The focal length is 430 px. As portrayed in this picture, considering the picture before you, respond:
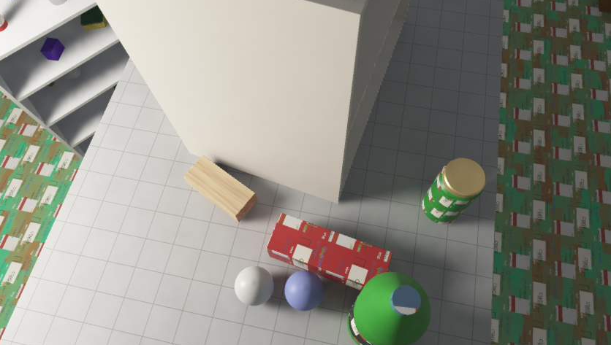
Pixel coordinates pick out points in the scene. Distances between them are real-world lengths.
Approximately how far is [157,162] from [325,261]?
1.333ft

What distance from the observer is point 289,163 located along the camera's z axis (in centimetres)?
73.4

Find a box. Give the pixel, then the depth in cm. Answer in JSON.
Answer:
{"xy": [327, 252], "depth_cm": 72.3}

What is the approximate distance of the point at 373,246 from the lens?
2.376 feet

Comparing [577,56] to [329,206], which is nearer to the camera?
[329,206]

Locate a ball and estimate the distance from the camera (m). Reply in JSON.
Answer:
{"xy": [253, 286], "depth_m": 0.705}

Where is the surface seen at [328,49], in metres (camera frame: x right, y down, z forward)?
(0.023, -0.123, 0.433)

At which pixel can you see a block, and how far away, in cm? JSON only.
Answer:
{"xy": [221, 188], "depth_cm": 80.6}

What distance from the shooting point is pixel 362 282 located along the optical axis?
27.61 inches

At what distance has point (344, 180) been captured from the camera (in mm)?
832

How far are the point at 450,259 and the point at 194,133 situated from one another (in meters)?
0.515

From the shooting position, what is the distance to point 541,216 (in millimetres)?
1730

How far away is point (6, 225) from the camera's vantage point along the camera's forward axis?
177.9cm

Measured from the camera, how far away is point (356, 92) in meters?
0.628

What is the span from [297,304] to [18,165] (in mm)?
1737

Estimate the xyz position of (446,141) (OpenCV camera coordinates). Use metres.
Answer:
(0.287, -0.064, 0.875)

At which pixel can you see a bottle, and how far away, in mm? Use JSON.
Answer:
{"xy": [389, 312], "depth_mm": 477}

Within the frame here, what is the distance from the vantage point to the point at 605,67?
2007 millimetres

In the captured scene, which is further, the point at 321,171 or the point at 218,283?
the point at 218,283

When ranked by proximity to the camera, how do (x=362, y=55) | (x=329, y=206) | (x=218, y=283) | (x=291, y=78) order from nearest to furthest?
(x=291, y=78)
(x=362, y=55)
(x=218, y=283)
(x=329, y=206)

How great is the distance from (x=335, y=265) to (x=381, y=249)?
8.0 centimetres
